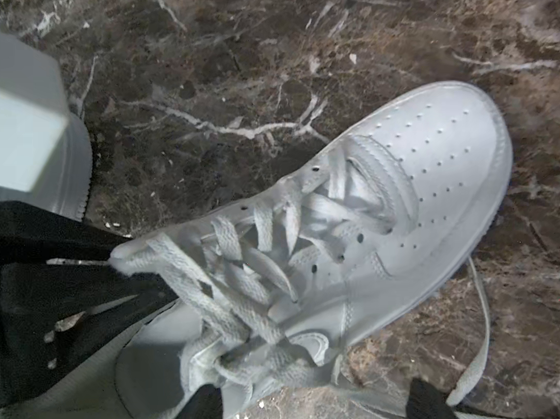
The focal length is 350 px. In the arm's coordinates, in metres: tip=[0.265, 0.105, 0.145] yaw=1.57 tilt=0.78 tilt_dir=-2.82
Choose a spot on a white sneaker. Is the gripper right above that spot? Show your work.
White sneaker: at (423, 164)
Where the gripper would land: (373, 346)
Offset right in the picture ≈ 0.036 m
Offset up in the picture ≈ 0.086 m
Picture right, in the arm's axes = (cos(yaw), sin(yaw)) = (cos(1.57), sin(1.57)) = (0.001, 1.000)
Picture up, in the arm's axes = (-sin(yaw), cos(yaw)) = (-1.000, 0.001)
Move = offset right × picture right + offset up × picture up = 0.036 × (0.001, 1.000) + 0.086 × (-1.000, 0.001) = (-0.086, 0.036) m
Goal = tip + move = (0.265, 0.105) + (-0.086, 0.036) = (0.179, 0.141) m
Length of the move = √((-0.086)² + 0.036²) = 0.093 m
Lined up (within 0.02 m)? 0.093 ≥ 0.02, so no
